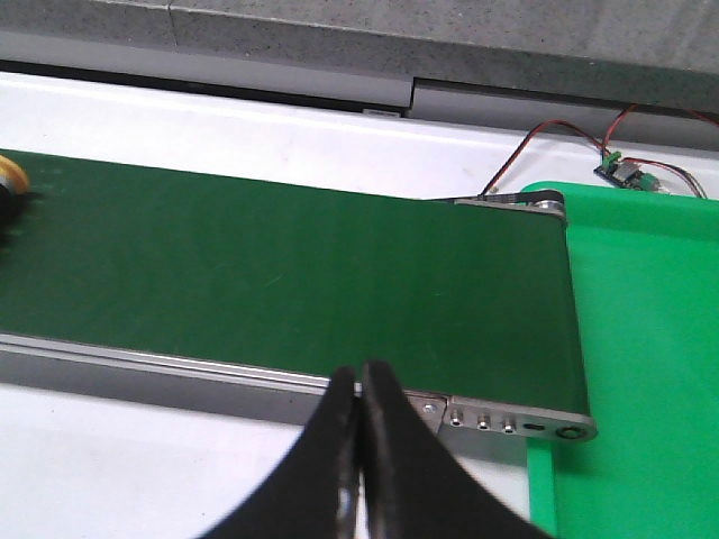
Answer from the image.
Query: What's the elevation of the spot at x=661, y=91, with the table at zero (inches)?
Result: 2.7 inches
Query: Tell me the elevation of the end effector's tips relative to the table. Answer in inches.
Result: 9.3 inches
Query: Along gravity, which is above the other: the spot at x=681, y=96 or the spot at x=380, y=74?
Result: The spot at x=681, y=96
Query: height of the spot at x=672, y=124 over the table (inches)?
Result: 0.8 inches
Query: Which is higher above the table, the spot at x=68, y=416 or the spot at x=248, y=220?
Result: The spot at x=248, y=220
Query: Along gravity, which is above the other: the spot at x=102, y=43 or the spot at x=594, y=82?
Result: The spot at x=594, y=82
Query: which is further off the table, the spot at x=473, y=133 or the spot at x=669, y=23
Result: The spot at x=669, y=23
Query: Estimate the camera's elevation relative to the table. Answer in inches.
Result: 13.6 inches
